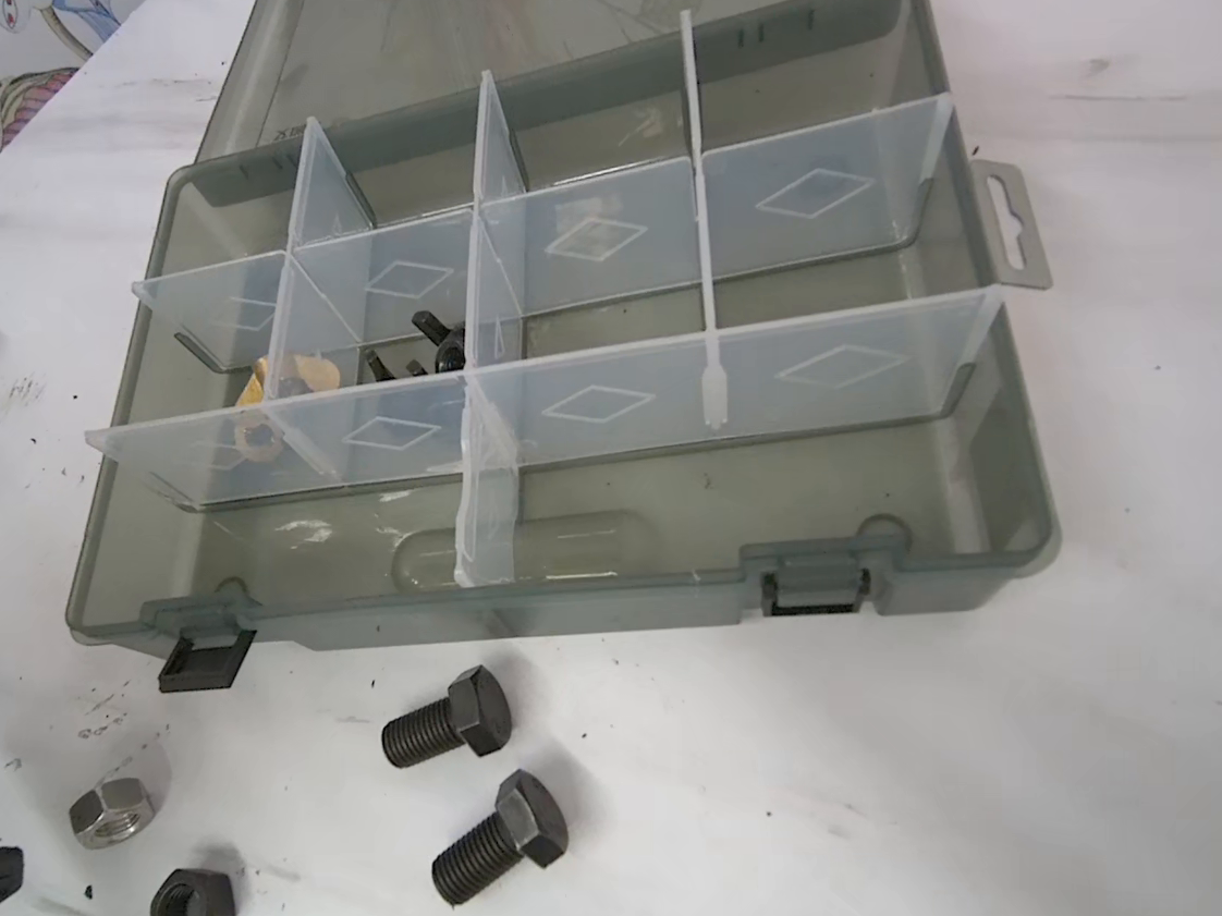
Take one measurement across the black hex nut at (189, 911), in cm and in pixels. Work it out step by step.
Physical size ≈ 2.8 cm
Opposite edges: (150, 911), (234, 911)
Apparent size = 234 − 150 = 84 px
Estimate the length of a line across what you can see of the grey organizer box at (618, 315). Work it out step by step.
Physical size ≈ 31.4 cm
Opposite edges: (126, 367), (1046, 270)
Apparent size = √((1046 − 126)² + (367 − 270)²) = 925 px
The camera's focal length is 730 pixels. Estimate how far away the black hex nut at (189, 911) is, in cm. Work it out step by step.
Depth = focal length × physical size / apparent size = 730 × 2.8 / 84 = 24.3 cm
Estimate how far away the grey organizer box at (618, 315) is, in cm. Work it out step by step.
Depth = focal length × physical size / apparent size = 730 × 31.4 / 925 = 24.8 cm
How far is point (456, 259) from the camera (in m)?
0.268
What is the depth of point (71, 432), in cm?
35.5
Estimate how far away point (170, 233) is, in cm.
31.3
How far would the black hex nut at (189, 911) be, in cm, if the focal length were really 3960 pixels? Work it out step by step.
Depth = focal length × physical size / apparent size = 3960 × 2.8 / 84 = 132.0 cm
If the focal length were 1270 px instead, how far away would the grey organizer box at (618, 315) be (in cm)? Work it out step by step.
Depth = focal length × physical size / apparent size = 1270 × 31.4 / 925 = 43.1 cm
